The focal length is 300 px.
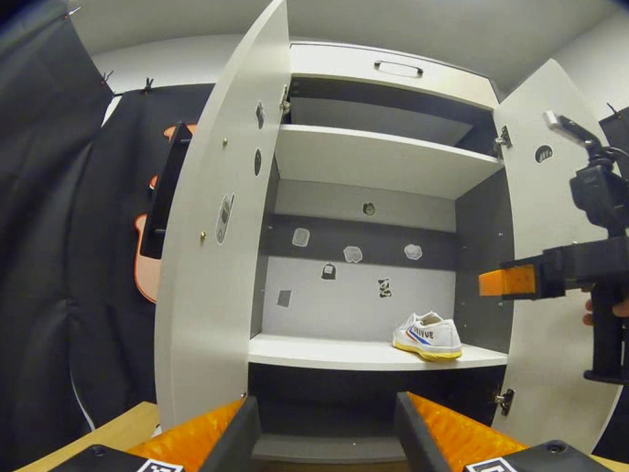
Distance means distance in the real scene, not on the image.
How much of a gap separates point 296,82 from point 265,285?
591 mm

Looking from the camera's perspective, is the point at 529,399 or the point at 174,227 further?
the point at 529,399

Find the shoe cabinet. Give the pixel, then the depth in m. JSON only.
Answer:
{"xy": [374, 160], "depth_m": 0.664}

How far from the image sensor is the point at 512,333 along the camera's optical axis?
431 mm

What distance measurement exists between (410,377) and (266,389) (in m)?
0.373

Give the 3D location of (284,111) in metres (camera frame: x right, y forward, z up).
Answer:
(-0.066, 0.578, 0.306)

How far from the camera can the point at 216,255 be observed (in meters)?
0.268

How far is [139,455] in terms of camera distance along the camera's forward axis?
6.2 centimetres

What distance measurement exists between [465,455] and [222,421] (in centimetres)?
11.0

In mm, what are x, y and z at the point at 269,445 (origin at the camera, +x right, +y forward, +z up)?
(-83, 378, -405)

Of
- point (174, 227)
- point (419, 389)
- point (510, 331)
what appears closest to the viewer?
point (174, 227)

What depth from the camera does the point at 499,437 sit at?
0.071m

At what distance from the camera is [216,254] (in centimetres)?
26.8

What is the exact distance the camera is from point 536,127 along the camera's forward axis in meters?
0.410

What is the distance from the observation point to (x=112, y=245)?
86.8 cm

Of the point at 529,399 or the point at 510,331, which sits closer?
the point at 529,399

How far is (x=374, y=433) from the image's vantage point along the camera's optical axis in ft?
1.454

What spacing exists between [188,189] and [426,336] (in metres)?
0.433
